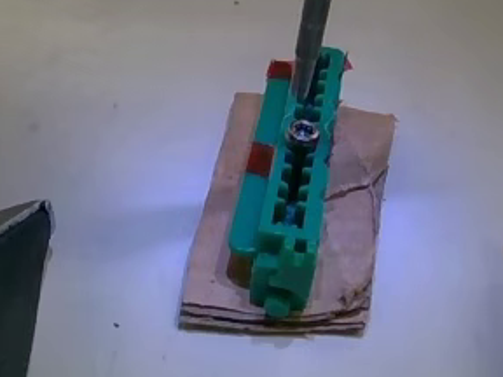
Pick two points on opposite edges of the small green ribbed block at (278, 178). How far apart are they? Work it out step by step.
True size ≈ 1.2 cm
Edge pixels: (244, 173), (325, 186)
Apparent size = √((325 − 244)² + (186 − 173)²) = 82 px
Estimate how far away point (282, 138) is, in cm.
9.6
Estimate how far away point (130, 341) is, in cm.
9.9
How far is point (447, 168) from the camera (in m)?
0.120
